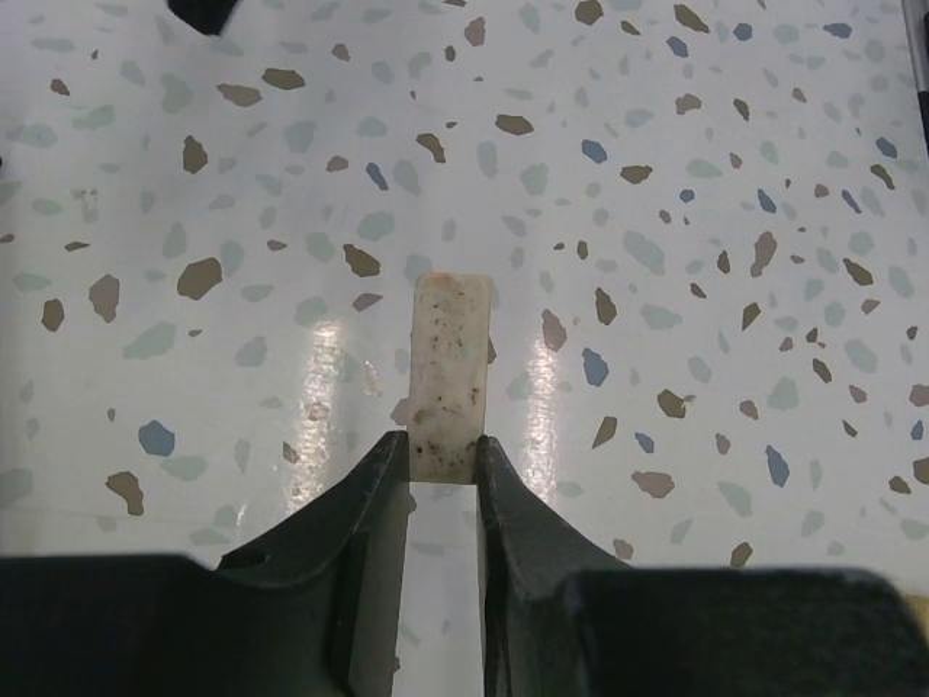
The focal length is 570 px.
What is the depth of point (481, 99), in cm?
30.1
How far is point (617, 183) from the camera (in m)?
0.303
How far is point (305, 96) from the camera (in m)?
0.281
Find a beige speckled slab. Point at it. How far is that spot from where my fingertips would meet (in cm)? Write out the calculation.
Where the fingertips would meet: at (442, 446), depth: about 14.8 cm
Beige speckled slab: at (453, 304), depth: about 15.2 cm
Forward = object depth - fingertip depth = 15.2 - 14.8 = 0.4 cm
Right of the fingertips: about 0.3 cm
Down from the fingertips: about -3.7 cm
Total distance = sqrt(forward^2 + right^2 + down^2) = sqrt(0.4^2 + 0.3^2 + (-3.7)^2) = 3.7 cm
